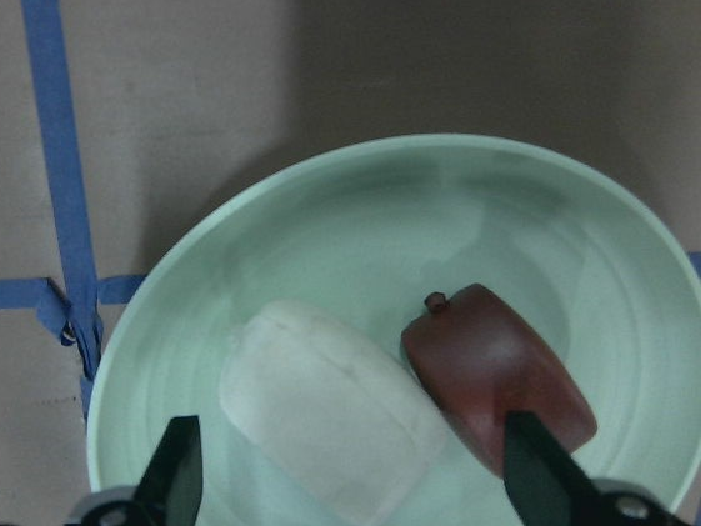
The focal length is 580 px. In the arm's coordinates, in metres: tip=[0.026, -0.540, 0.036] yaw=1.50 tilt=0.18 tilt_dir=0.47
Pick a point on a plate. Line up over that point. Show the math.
Plate: at (369, 226)
Going straight down, the gripper lands at: (349, 437)
Gap right in the image ≈ 0.011 m
Gap up in the image ≈ 0.051 m
Image right, in the arm's axes = (cos(yaw), sin(yaw)) = (cos(1.50), sin(1.50)) = (0.071, 0.997)
Image up, in the arm's axes = (-sin(yaw), cos(yaw)) = (-0.997, 0.071)
Move = gap right × image right + gap up × image up = 0.011 × (0.071, 0.997) + 0.051 × (-0.997, 0.071) = (-0.050, 0.015) m
Target = tip + move = (0.026, -0.540) + (-0.050, 0.015) = (-0.024, -0.525) m
Length of the move = √((-0.050)² + 0.015²) = 0.052 m
Already lined up (within 0.02 m)? 0.052 ≥ 0.02, so no
